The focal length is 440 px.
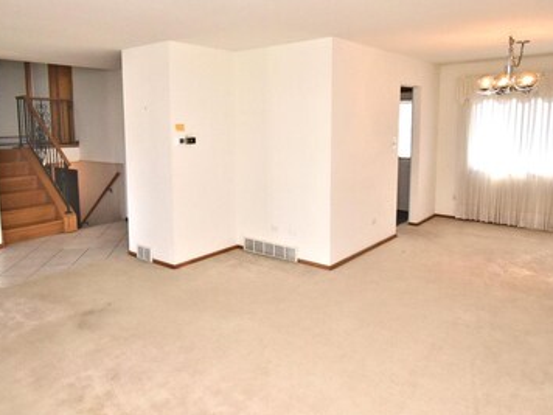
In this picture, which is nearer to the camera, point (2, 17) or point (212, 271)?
point (2, 17)

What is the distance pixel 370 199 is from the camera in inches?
218

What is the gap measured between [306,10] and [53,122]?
693cm

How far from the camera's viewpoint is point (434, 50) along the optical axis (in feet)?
18.0

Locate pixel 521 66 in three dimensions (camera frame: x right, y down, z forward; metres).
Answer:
(3.41, -2.02, 6.39)

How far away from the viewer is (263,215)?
17.5 ft

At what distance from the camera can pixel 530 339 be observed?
343cm

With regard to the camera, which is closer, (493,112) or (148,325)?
(148,325)

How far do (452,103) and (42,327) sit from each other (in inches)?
248

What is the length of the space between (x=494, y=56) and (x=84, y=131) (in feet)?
23.6

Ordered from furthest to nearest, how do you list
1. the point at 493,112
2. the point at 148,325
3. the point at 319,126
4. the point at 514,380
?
the point at 493,112
the point at 319,126
the point at 148,325
the point at 514,380

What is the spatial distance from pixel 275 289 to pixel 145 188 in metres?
1.91

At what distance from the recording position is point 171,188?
15.4 feet

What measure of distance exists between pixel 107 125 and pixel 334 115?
5.06 metres

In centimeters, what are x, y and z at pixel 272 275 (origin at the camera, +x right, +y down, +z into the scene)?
(-6, 69, 468)

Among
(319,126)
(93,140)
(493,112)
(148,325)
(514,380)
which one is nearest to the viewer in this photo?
(514,380)

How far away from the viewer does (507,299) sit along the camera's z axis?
13.6ft

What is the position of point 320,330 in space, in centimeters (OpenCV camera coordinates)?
(32, 92, 351)

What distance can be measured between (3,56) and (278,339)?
475 cm

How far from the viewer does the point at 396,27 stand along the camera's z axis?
4.03 metres

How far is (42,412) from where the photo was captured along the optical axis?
2.45 m

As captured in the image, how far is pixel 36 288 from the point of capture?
4.20 metres
